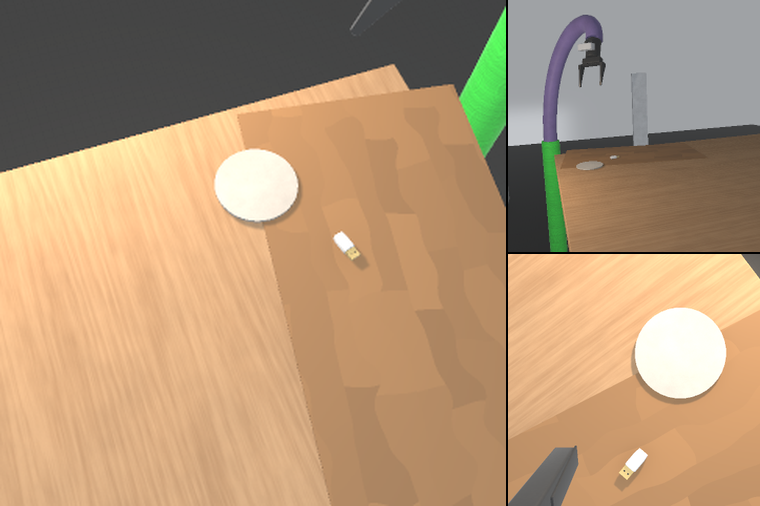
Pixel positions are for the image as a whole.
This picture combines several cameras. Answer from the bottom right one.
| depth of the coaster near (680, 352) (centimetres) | 42.1 |
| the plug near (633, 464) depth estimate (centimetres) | 41.6 |
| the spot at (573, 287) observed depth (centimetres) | 45.0 |
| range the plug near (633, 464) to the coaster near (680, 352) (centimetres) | 13.1 |
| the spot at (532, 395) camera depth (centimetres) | 45.1 |
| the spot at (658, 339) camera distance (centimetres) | 42.6 |
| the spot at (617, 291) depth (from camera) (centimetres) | 44.2 |
